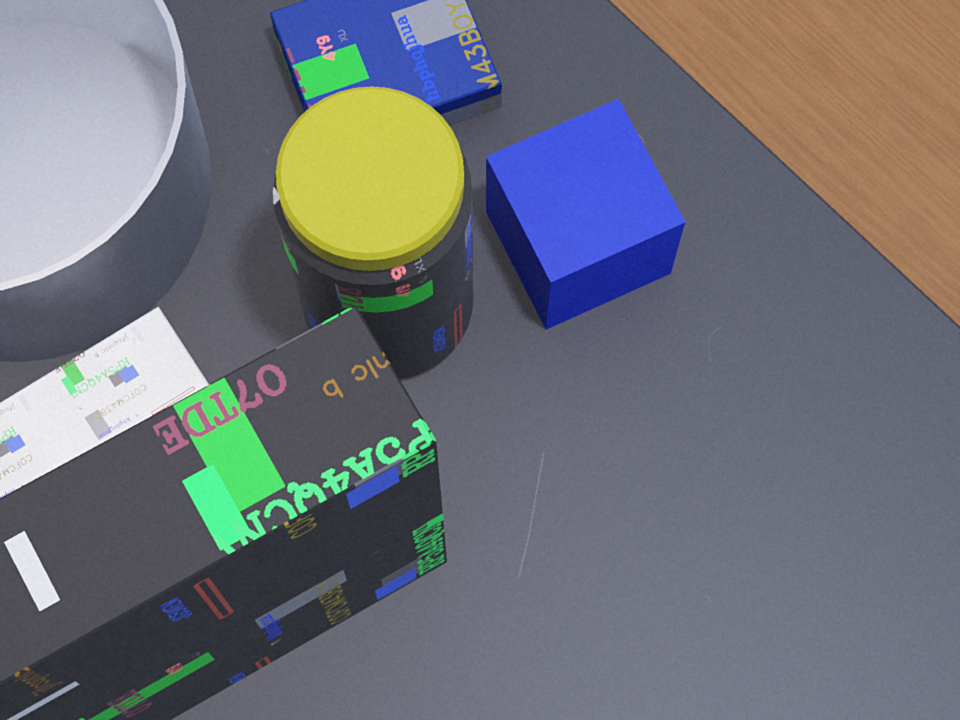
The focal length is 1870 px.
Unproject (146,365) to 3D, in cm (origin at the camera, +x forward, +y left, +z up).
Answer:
(73.2, 13.1, -0.2)

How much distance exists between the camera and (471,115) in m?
0.842

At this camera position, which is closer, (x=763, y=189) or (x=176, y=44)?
(x=176, y=44)

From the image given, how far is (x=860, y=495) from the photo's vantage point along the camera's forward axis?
792 millimetres

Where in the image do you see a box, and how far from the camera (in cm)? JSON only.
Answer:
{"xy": [389, 52], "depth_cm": 82.6}

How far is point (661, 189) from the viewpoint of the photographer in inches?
30.24

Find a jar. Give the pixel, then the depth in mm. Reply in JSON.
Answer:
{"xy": [380, 221], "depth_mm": 672}

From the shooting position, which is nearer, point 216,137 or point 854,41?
point 216,137

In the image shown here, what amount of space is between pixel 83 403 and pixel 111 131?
16.4cm

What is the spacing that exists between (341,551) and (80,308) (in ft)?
0.591

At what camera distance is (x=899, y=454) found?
0.797 metres

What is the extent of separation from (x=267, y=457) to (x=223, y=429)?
17mm

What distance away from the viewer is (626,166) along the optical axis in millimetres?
771

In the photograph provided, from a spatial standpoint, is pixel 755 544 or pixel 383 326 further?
pixel 755 544

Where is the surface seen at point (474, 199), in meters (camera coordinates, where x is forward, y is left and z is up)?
(0.833, 0.002, 0.072)

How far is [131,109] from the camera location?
842mm

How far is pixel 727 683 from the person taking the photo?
768 mm

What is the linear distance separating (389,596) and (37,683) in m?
0.211

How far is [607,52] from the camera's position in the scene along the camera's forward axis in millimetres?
855
